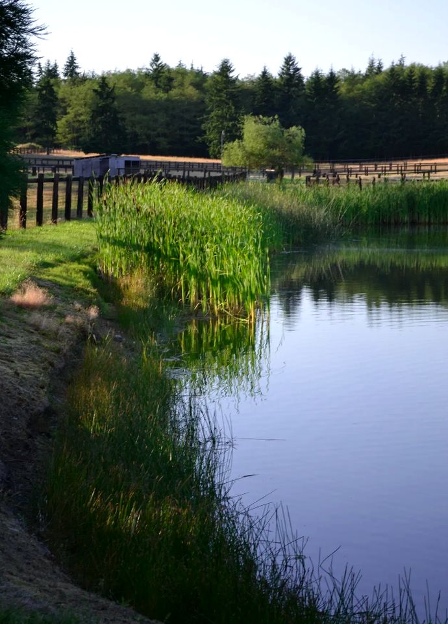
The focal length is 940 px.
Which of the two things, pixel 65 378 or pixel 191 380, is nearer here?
pixel 65 378

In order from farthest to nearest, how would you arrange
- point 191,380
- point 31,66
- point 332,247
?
point 332,247 → point 191,380 → point 31,66

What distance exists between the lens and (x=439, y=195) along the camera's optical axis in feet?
131

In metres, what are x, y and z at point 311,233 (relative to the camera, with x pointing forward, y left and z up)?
(32.53, -3.03, 2.72)

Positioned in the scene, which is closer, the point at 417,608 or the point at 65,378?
the point at 417,608

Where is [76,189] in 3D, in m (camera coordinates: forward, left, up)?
(45.31, 7.05, 5.87)

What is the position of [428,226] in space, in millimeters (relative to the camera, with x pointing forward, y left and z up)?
(39219, -8501, 3543)

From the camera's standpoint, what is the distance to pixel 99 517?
6.22 m

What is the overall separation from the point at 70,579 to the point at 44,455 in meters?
2.26

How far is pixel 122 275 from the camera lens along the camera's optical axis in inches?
665

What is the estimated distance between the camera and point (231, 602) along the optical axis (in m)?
5.30

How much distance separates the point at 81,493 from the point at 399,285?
58.2ft

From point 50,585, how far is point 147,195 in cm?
1360

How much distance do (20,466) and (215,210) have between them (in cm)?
1089

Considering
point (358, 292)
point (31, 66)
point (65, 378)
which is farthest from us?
point (358, 292)

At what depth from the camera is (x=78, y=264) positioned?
16.4m

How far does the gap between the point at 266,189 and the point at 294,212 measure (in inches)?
85.1

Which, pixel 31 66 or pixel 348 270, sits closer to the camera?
pixel 31 66

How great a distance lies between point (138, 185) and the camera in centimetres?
2108

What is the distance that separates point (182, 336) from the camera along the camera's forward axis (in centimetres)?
1497

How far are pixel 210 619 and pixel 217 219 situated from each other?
12632mm

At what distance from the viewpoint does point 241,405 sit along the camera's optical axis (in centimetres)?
1148

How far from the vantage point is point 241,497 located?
8.18 m
